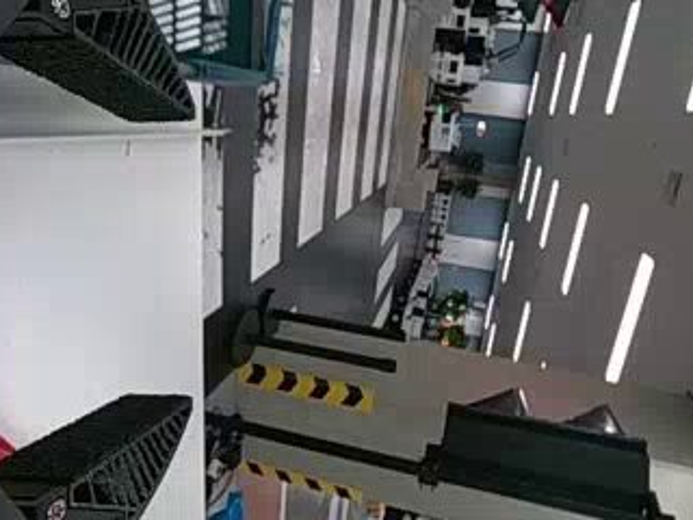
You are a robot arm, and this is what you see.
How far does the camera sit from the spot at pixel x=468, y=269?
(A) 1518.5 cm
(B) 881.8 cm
A
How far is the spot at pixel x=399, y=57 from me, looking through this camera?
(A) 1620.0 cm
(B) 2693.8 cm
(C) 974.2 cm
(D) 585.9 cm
D
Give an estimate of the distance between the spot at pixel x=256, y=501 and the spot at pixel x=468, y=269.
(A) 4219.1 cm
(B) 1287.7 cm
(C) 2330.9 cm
B
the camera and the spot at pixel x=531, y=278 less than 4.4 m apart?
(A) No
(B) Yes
A
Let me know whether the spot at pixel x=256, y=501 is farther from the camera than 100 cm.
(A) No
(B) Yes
B
